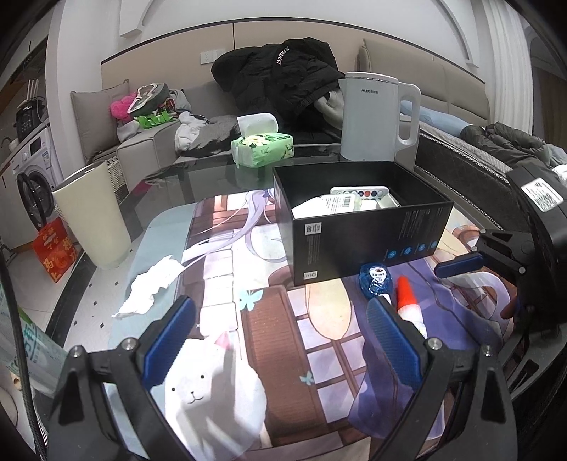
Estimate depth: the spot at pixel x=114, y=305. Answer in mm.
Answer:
181 mm
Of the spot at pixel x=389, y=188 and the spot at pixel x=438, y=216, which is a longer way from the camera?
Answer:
the spot at pixel x=389, y=188
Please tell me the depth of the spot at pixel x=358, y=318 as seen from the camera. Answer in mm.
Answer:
168 mm
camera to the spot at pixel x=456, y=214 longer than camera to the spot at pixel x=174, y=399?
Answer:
yep
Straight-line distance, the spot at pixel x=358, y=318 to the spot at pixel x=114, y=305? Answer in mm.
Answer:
254 mm
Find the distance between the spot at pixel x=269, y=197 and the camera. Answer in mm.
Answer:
344 mm
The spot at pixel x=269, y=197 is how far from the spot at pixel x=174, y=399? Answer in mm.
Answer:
301 mm
